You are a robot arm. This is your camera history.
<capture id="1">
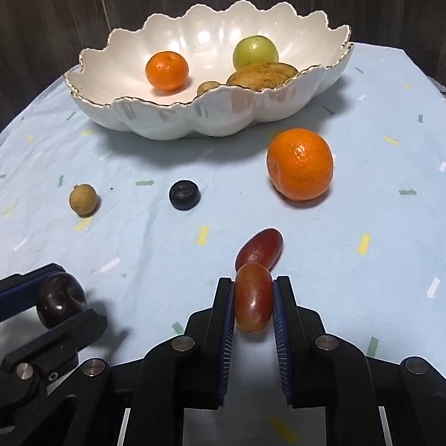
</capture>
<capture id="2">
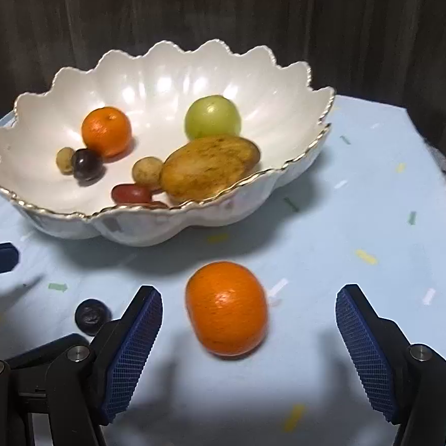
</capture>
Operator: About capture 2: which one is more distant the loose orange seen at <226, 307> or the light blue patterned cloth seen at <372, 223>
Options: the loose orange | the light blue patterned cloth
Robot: the light blue patterned cloth
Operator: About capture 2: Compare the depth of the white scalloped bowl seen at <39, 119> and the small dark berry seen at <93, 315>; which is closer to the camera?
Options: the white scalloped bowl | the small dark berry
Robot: the small dark berry
